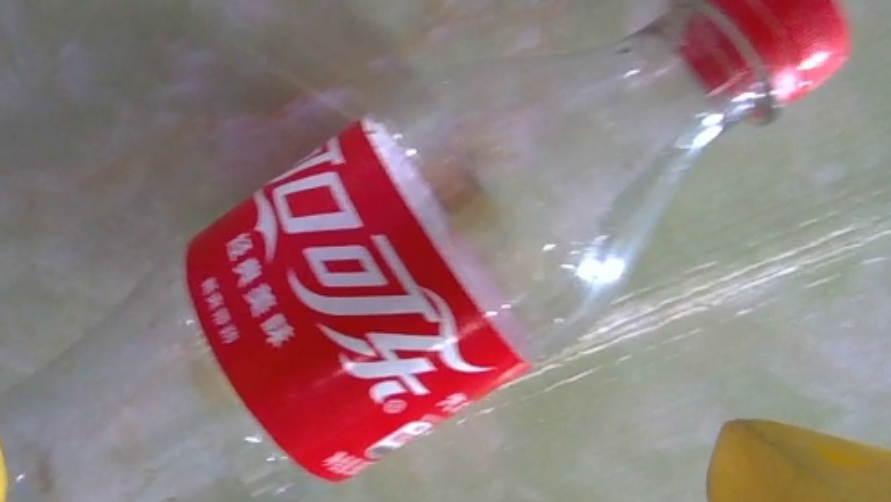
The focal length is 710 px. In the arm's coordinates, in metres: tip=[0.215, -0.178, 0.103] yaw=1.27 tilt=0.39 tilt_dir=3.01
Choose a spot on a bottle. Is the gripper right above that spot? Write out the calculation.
Bottle: pixel (379, 289)
Spot straight below the gripper: (366, 338)
Gap right in the picture ≈ 0.001 m
Gap up in the picture ≈ 0.009 m
Picture right, in the arm's axes = (cos(yaw), sin(yaw)) = (cos(1.27), sin(1.27)) = (0.296, 0.955)
Picture up, in the arm's axes = (-sin(yaw), cos(yaw)) = (-0.955, 0.296)
Move = gap right * picture right + gap up * picture up = 0.001 * (0.296, 0.955) + 0.009 * (-0.955, 0.296) = (-0.008, 0.004) m
New position = tip + move = (0.215, -0.178) + (-0.008, 0.004) = (0.207, -0.174) m
Length of the move = sqrt((-0.008)^2 + 0.004^2) = 0.009 m
Lined up (within 0.02 m)? 0.009 < 0.02, so yes
